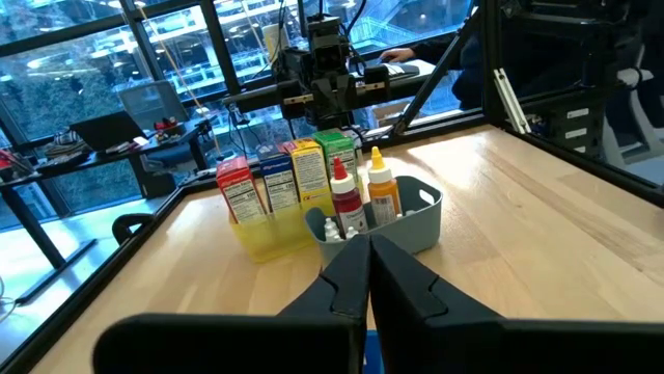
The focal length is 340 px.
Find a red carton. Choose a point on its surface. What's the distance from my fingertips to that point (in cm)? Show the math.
Where the fingertips would meet: pixel (366, 249), depth ≈ 11.0 cm
Red carton: pixel (236, 182), depth ≈ 42.3 cm
Forward = object depth − fingertip depth = 42.3 − 11.0 = 31.3 cm
Right of the fingertips ≈ -13.5 cm
Down from the fingertips ≈ -2.9 cm
Straight-line distance = √(forward² + right² + down²) = √(31.3² + (-13.5)² + (-2.9)²) = 34.2 cm
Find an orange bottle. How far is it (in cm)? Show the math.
Pixel: (384, 188)
Edges: (368, 188), (396, 182)
Span in the image = √((396 − 368)² + (188 − 182)²) = 29 px
Real span ≈ 3.2 cm
Depth = focal length × real span ÷ span in the image = 340 × 3.2 ÷ 29 = 37.5 cm
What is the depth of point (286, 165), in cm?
42.8
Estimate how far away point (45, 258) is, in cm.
278.4
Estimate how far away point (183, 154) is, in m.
2.92
